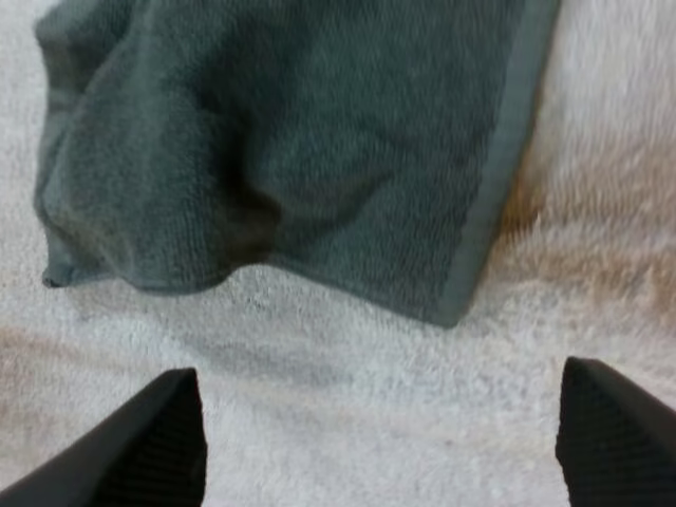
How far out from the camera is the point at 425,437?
0.903 feet

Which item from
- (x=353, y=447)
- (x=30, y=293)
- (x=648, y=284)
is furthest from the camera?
(x=30, y=293)

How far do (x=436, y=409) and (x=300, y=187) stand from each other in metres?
0.110

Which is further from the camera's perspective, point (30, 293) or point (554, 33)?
point (30, 293)

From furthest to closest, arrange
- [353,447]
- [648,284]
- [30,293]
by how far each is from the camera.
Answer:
[30,293] > [353,447] > [648,284]

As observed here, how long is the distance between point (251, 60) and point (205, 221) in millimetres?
71

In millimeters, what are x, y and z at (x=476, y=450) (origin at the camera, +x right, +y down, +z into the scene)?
(54, 77, 266)

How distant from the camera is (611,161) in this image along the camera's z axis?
234 mm

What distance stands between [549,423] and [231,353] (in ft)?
0.485

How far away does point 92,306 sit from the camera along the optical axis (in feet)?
1.124

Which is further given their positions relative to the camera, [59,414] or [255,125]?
[59,414]

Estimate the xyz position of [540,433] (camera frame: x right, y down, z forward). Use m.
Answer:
(0.076, 0.067, 0.255)

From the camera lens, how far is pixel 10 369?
14.69 inches

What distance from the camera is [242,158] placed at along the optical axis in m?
0.271

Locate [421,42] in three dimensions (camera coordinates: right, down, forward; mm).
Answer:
(30, -86, 251)

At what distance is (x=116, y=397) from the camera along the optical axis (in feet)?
1.127

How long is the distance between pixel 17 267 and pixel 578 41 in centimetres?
30.7

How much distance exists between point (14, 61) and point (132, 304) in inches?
5.74

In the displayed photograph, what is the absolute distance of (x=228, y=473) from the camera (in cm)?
32.0

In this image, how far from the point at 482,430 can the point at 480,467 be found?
16mm

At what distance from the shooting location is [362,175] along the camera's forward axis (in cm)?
26.3

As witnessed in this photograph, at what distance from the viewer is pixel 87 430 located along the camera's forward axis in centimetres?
35.5
